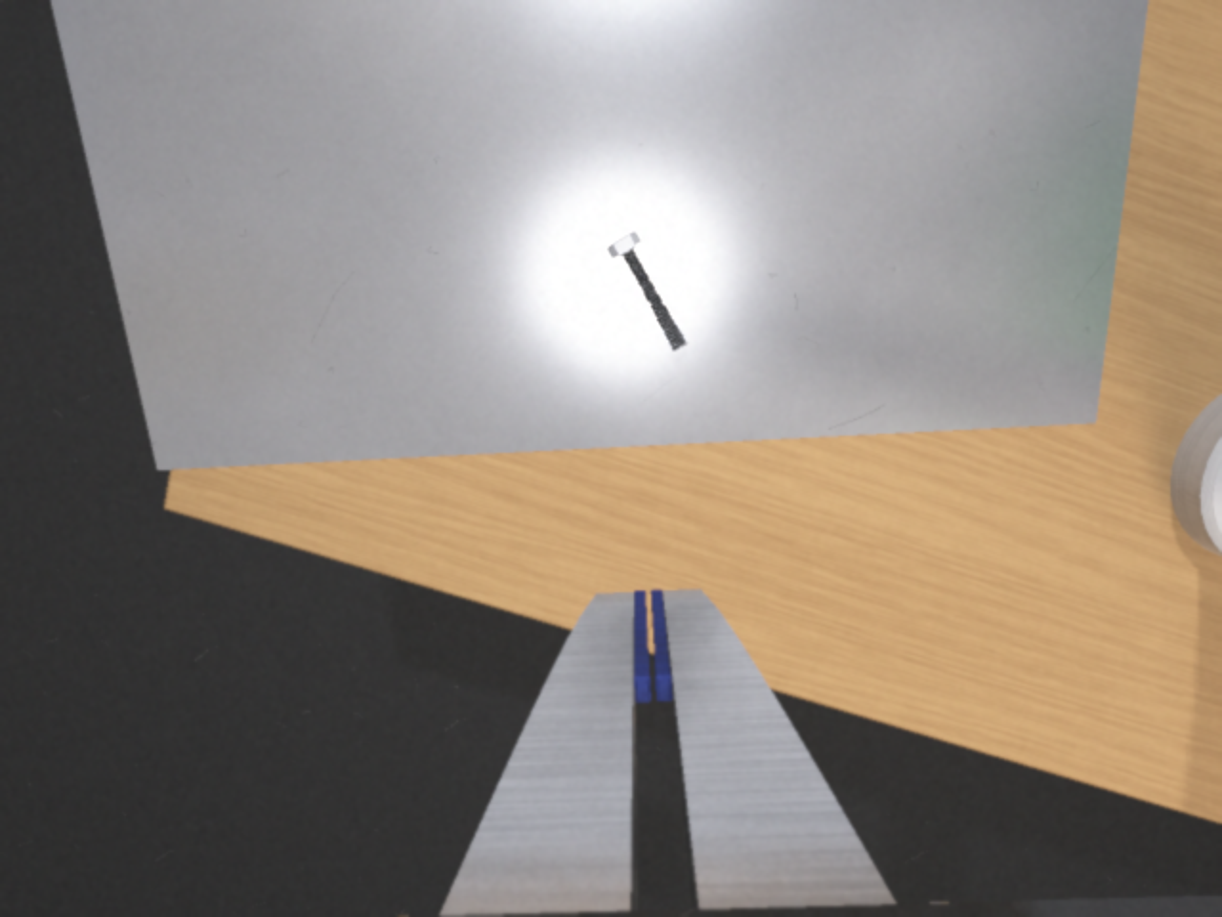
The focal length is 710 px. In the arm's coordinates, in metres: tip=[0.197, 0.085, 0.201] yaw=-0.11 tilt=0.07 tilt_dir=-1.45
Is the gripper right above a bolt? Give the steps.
Bolt: pixel (648, 287)
Spot straight below the gripper: (632, 416)
Gap right in the picture ~ 0.010 m
Gap up in the picture ~ 0.055 m
Picture right, in the arm's axes = (cos(yaw), sin(yaw)) = (cos(-0.11), sin(-0.11)) = (0.994, -0.110)
Picture up, in the arm's axes = (-sin(yaw), cos(yaw)) = (0.110, 0.994)
Move = gap right * picture right + gap up * picture up = 0.010 * (0.994, -0.110) + 0.055 * (0.110, 0.994) = (0.016, 0.054) m
New position = tip + move = (0.197, 0.085) + (0.016, 0.054) = (0.213, 0.139) m
Distance to move = sqrt(0.016**2 + 0.054**2) = 0.056 m
Lined up (within 0.02 m)? 0.056 >= 0.02, so no
